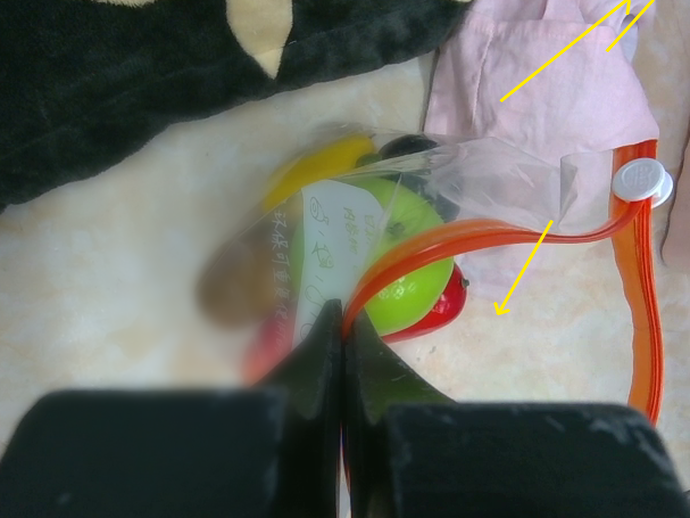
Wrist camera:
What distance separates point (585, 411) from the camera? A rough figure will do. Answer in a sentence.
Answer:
From the viewpoint of this photo, point (585, 411) is 34 mm away.
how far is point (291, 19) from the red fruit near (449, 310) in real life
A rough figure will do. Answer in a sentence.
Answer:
The actual distance between the red fruit near (449, 310) and point (291, 19) is close to 190 mm.
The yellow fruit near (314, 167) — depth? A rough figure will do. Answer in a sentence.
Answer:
The yellow fruit near (314, 167) has a depth from the camera of 267 mm.
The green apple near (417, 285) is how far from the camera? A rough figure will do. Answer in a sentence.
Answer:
From the lens, the green apple near (417, 285) is about 199 mm away.
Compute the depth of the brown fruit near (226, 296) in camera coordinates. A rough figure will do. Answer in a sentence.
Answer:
Looking through the camera, the brown fruit near (226, 296) is about 227 mm away.
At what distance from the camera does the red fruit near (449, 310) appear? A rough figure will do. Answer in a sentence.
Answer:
Looking through the camera, the red fruit near (449, 310) is about 264 mm away.
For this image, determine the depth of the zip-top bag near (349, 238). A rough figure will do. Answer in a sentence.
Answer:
Relative to the camera, the zip-top bag near (349, 238) sits at a depth of 187 mm.
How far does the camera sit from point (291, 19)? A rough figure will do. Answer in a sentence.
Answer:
The picture puts point (291, 19) at a depth of 249 mm.
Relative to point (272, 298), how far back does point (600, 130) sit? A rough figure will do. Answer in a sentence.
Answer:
Compared with point (272, 298), point (600, 130) is farther from the lens by 107 mm.
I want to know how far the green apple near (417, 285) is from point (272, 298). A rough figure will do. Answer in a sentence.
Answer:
The estimated distance from point (272, 298) to the green apple near (417, 285) is 68 mm.
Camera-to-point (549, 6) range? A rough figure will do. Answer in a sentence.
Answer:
The depth at point (549, 6) is 293 mm.
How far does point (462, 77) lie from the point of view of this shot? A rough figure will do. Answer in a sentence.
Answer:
Point (462, 77) has a depth from the camera of 322 mm.
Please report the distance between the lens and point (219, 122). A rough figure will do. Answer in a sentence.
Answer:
Relative to the camera, point (219, 122) sits at a depth of 327 mm.
